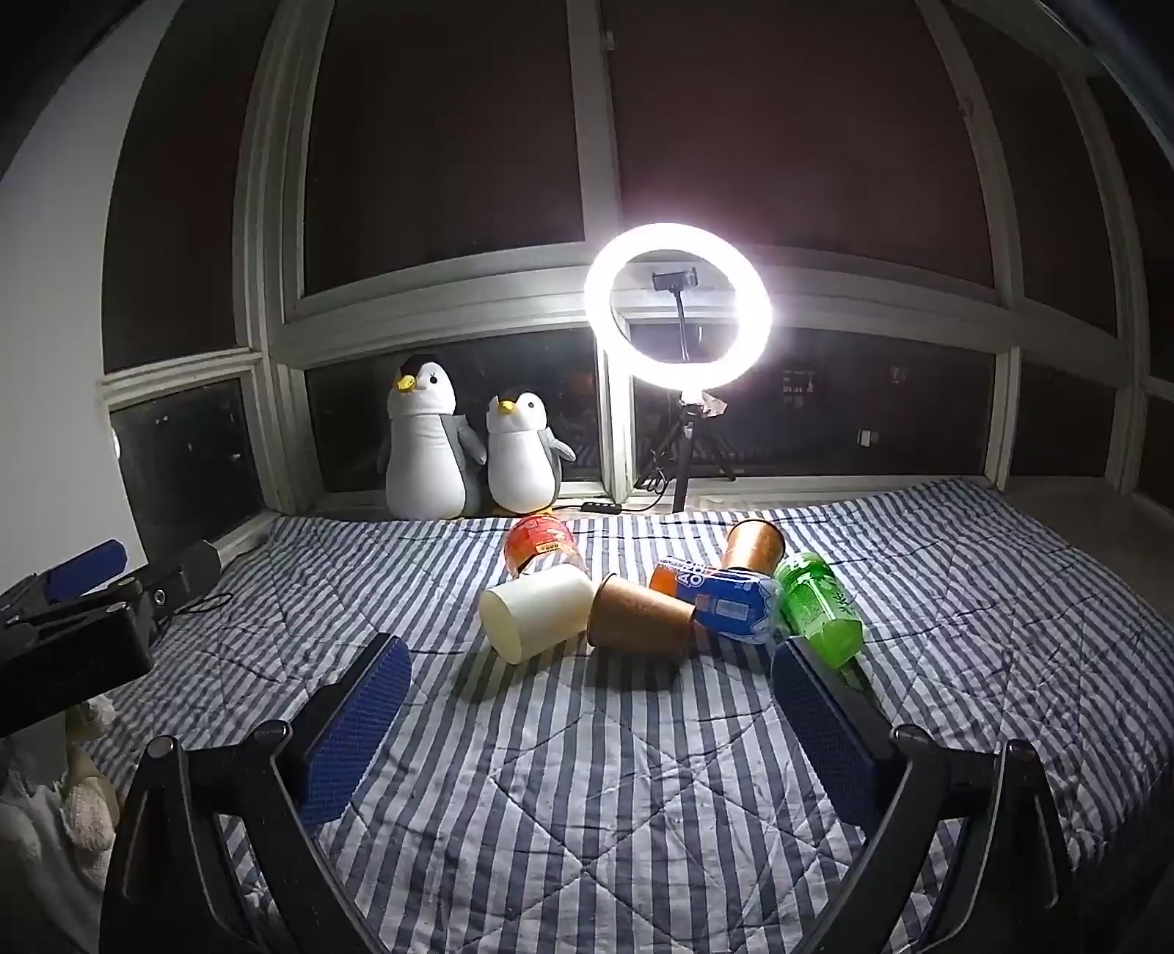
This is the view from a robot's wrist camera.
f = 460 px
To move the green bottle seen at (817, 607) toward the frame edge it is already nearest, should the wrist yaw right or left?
left
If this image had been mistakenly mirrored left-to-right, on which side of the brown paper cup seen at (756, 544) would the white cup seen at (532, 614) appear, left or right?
right
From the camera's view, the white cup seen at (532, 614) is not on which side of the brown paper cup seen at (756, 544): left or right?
right
